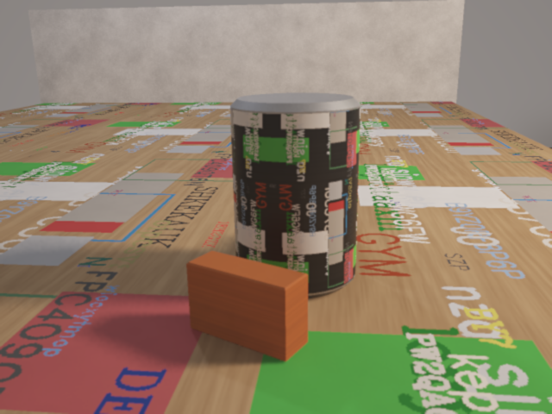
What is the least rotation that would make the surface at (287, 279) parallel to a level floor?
about 1 deg

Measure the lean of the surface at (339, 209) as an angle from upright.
about 0 deg

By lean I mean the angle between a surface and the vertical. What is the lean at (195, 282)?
about 0 deg

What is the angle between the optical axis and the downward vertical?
about 73 deg

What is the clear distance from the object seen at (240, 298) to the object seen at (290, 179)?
about 29 millimeters

